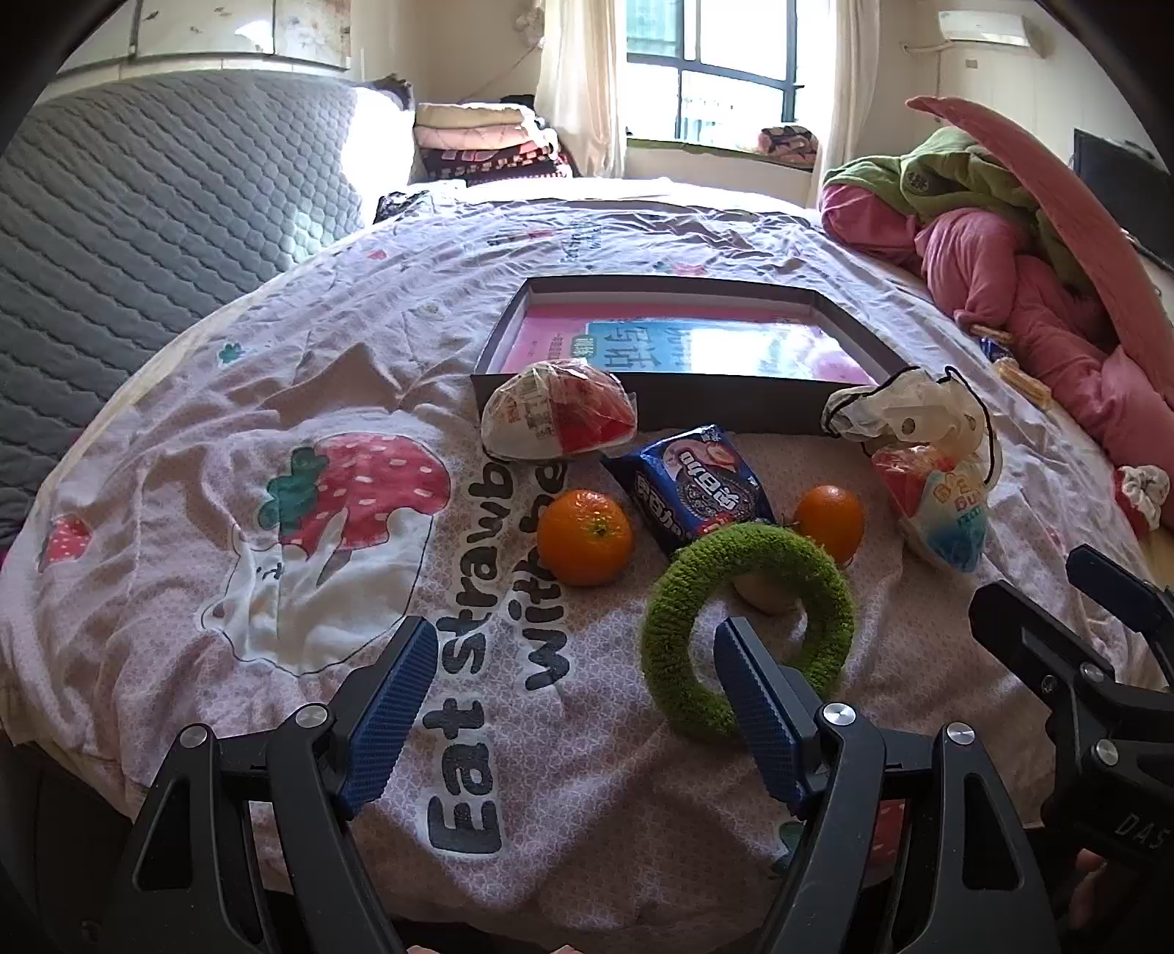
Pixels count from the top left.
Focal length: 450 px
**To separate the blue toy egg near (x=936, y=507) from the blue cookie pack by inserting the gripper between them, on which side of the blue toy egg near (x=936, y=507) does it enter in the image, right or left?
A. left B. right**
A

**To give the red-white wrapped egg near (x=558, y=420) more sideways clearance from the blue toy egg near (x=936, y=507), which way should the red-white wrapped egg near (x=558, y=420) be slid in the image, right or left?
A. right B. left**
B

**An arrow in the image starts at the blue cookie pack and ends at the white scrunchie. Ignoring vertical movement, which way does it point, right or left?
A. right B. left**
A

